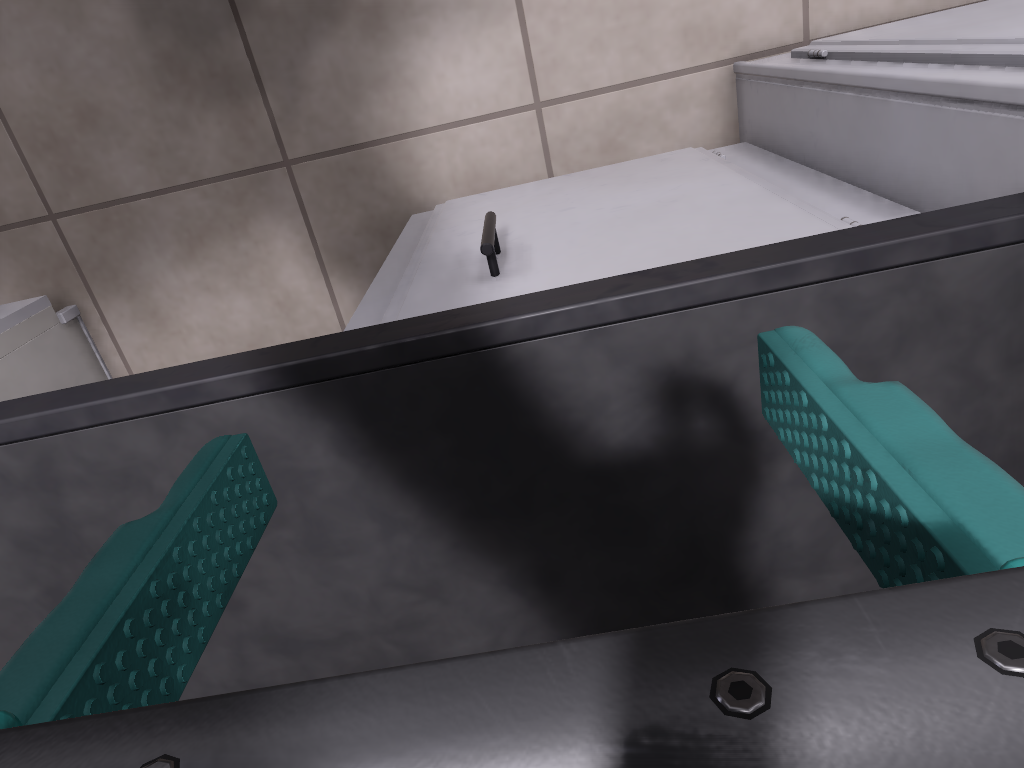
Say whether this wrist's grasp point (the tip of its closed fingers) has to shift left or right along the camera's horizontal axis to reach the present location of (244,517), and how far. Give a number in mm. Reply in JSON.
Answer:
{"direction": "left", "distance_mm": 54}

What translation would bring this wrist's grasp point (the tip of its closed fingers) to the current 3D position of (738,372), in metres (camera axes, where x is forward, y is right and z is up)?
(0.323, 0.157, 0.016)

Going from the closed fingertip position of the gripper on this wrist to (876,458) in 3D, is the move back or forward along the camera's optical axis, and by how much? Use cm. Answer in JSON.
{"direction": "back", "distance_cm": 5.4}

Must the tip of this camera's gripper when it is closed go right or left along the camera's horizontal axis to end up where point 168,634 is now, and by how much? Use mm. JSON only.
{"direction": "left", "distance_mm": 54}

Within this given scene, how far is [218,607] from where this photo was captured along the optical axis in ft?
0.42

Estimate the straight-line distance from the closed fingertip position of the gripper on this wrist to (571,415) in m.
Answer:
0.34

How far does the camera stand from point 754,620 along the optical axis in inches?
2.42

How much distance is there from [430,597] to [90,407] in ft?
0.95

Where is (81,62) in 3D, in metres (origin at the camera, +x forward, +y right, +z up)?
(1.057, -0.657, 0.491)

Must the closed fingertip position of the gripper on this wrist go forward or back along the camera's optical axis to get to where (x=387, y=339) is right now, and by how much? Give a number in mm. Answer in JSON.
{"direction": "forward", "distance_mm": 318}

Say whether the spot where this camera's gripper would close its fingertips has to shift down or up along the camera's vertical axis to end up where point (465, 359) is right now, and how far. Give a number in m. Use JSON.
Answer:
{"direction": "up", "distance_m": 0.025}

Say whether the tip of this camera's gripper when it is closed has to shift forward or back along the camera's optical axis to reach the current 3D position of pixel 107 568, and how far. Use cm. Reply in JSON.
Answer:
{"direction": "back", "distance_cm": 3.8}

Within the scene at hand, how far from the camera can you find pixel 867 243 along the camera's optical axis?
0.44m

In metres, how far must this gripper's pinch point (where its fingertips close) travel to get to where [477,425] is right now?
0.34

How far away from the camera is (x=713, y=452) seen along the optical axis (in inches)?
19.81

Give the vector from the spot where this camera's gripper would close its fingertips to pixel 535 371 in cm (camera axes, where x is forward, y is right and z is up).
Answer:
(32.2, 1.8, 1.7)

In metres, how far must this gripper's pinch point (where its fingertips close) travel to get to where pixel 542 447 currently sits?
0.35

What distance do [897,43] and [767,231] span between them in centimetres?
32.2

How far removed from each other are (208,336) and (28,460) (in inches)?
30.99

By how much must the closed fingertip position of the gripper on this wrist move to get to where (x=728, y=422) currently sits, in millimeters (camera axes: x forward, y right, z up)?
(340, 156, -19)
